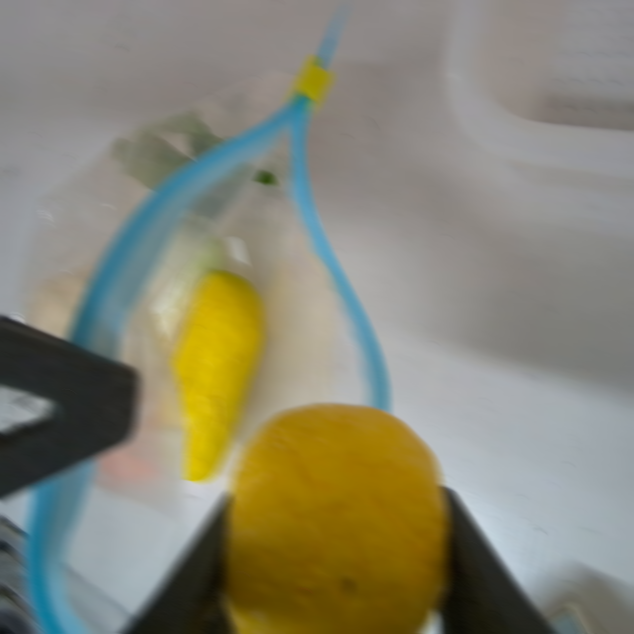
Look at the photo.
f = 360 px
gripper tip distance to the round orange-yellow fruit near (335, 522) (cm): 3.1
